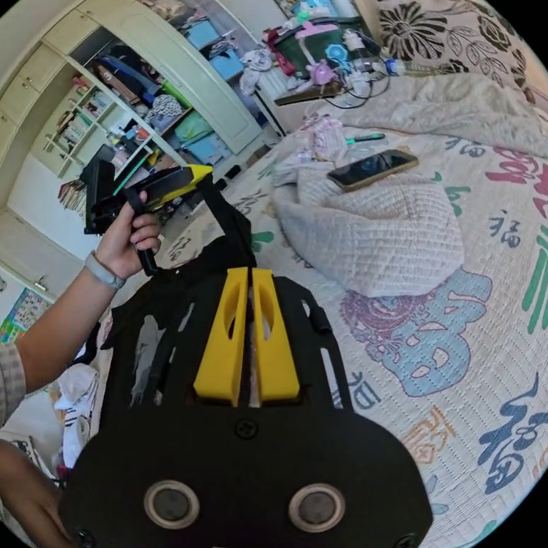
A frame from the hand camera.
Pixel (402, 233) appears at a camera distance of 0.20 m.
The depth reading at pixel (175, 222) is 2.14 m.
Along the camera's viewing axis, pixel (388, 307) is 0.22 m out.
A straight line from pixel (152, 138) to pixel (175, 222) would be 1.00 m long.
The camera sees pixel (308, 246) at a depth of 0.30 m.
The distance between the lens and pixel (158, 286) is 0.52 m.
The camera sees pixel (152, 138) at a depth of 1.41 m.
